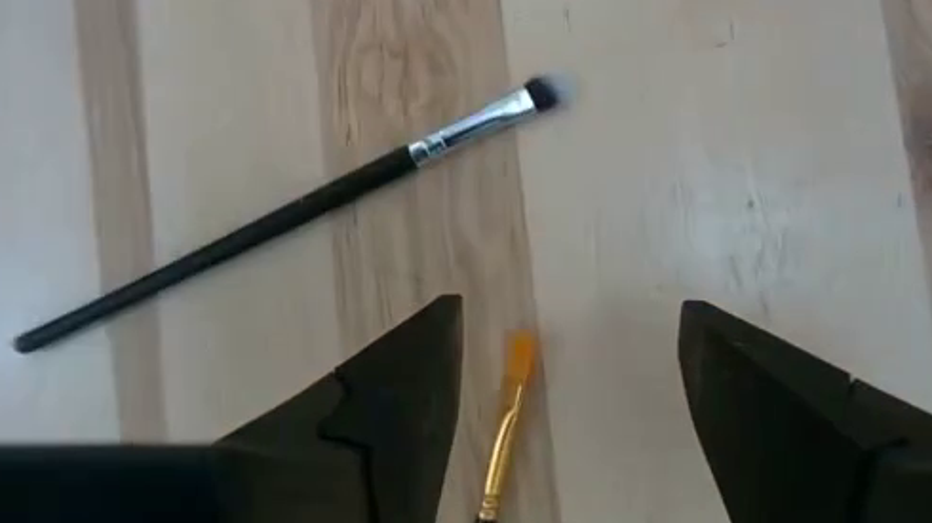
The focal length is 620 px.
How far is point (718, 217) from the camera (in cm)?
13.8
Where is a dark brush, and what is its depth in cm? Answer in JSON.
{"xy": [288, 215], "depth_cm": 14.3}
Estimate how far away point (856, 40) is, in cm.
13.9
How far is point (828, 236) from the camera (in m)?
0.137
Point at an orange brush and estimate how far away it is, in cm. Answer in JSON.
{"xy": [501, 436], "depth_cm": 13.7}
